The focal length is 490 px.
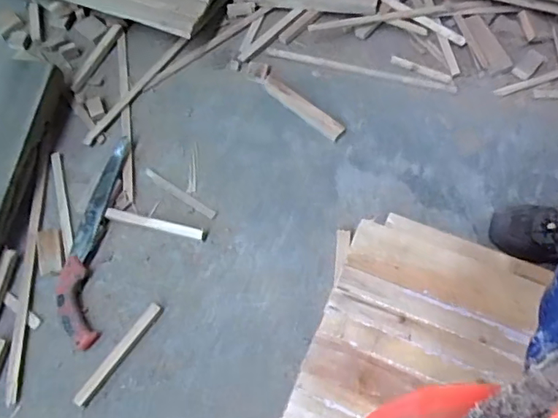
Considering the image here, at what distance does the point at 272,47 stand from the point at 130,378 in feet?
2.265

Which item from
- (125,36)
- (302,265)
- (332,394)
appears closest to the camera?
(332,394)

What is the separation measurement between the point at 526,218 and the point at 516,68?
0.352 m

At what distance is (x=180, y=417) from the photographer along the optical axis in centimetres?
75.1

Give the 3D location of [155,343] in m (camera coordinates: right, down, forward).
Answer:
(-0.201, 0.219, 0.800)

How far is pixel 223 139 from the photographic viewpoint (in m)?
0.947

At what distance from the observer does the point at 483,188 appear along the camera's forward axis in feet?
2.925

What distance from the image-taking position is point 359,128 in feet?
3.088

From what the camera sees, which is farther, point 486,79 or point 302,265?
point 486,79

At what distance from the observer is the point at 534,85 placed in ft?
3.171

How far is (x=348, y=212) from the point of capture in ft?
2.863

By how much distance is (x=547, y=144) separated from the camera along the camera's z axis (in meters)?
0.925

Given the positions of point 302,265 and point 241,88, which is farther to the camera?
point 241,88

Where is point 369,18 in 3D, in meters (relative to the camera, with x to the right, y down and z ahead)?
(0.188, -0.393, 1.012)

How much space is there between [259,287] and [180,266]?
14.6 centimetres

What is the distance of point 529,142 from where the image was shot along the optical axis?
0.930 metres

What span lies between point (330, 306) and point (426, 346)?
0.423ft

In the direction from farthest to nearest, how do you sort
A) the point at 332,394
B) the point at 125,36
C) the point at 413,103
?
the point at 125,36, the point at 413,103, the point at 332,394

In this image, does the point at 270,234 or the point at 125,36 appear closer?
the point at 270,234

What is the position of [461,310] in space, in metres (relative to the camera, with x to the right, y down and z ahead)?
(0.238, 0.132, 0.640)

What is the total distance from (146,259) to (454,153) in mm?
602

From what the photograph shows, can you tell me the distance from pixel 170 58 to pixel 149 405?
0.703m

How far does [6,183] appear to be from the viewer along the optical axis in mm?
898
